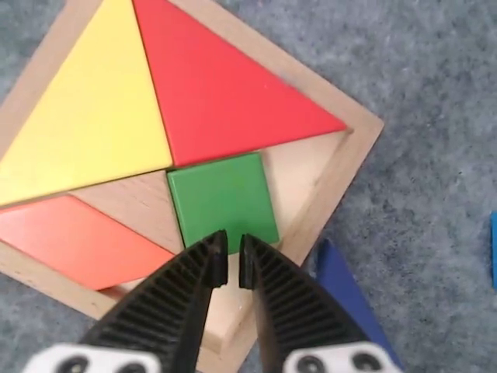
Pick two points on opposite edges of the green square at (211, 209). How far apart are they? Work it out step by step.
True size: about 3.5 cm
Opposite edges: (177, 217), (269, 197)
Size in pixels = sqrt((269 - 177)^2 + (217 - 197)^2) = 94 px
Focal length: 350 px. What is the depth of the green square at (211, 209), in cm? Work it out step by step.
Distance = focal length * true size / size in pixels = 350 * 3.5 / 94 = 13.0 cm
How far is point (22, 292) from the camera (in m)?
0.130
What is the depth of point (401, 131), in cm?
15.3
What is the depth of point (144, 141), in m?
0.125
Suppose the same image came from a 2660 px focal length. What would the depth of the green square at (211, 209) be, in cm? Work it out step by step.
Distance = focal length * true size / size in pixels = 2660 * 3.5 / 94 = 99.0 cm
